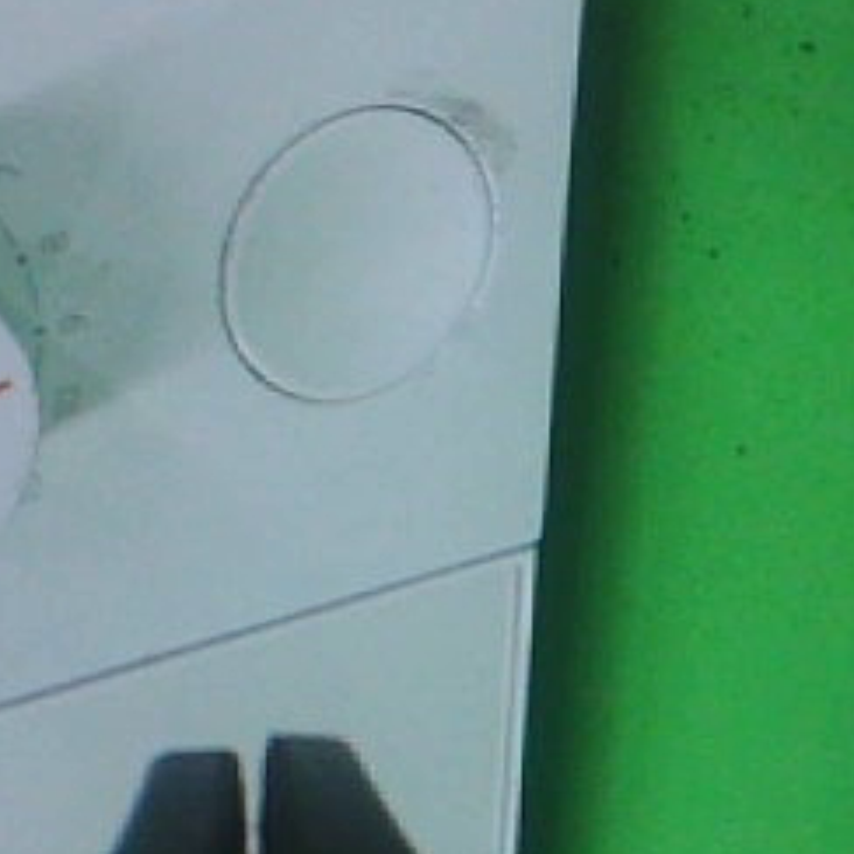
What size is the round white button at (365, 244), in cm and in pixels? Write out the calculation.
Actual size ≈ 3.4 cm
Opposite edges: (248, 362), (468, 142)
Size in pixels = √((468 − 248)² + (362 − 142)²) = 311 px
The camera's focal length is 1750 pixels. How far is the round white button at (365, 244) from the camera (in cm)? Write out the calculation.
Depth = focal length × actual size ÷ size in pixels = 1750 × 3.4 ÷ 311 = 19.1 cm
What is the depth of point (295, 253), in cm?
18.9
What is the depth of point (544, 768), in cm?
26.1
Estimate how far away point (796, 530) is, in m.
0.201
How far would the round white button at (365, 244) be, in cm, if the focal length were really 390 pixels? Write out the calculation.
Depth = focal length × actual size ÷ size in pixels = 390 × 3.4 ÷ 311 = 4.3 cm
